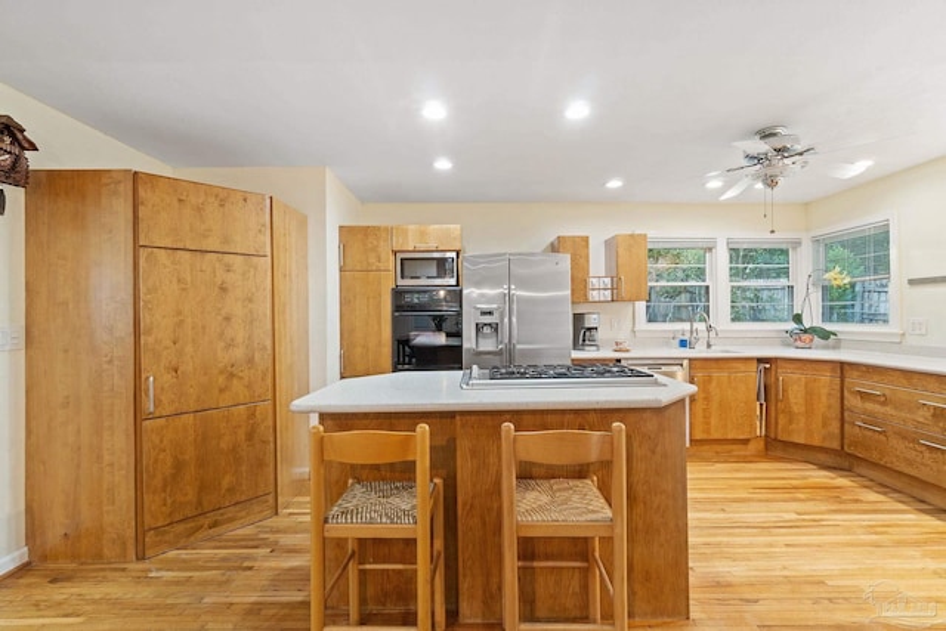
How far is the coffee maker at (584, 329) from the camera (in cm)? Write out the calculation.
Opposite edges: (586, 312), (586, 350)
Actual span ≈ 36.6 cm
Span in the image = 350 − 312 = 38 px
Focal length ≈ 460 px
Distance = focal length × actual span ÷ span in the image = 460 × 36.6 ÷ 38 = 443.1 cm
